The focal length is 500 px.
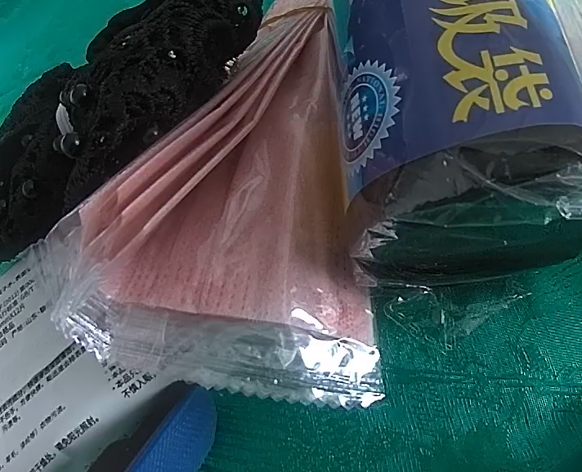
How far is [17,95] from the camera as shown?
0.829 feet

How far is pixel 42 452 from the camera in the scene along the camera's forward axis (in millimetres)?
122

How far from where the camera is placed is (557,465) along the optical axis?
0.311 ft

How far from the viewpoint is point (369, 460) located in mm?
106

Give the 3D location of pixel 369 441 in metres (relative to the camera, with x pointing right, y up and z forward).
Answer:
(0.016, -0.048, 0.110)

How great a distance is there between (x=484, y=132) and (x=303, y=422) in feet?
0.256

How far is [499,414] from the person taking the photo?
0.106 metres

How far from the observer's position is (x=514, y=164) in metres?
0.087

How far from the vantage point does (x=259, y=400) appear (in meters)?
0.123

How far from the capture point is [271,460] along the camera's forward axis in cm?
11.1

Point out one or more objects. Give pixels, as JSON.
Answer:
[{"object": "black crocheted pouch", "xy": [117, 97]}]

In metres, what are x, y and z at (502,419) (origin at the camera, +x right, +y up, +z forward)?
(0.048, -0.044, 0.105)
